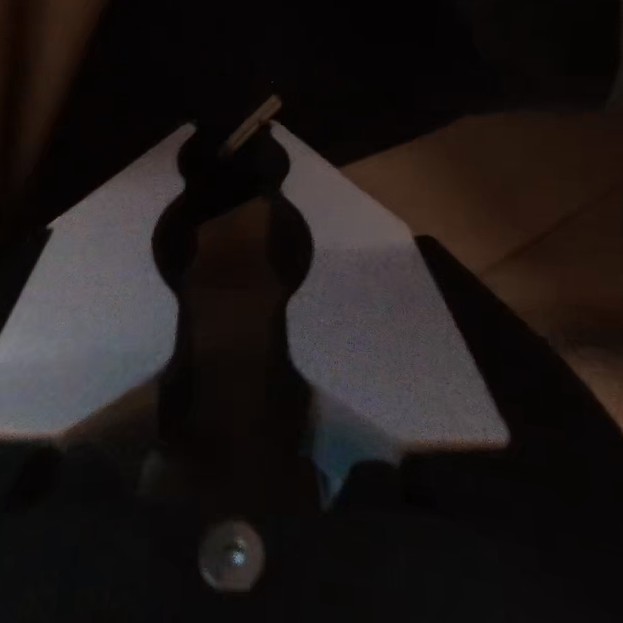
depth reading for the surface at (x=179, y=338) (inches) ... 3.0
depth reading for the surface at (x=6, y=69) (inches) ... 4.0
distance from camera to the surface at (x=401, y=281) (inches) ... 3.5
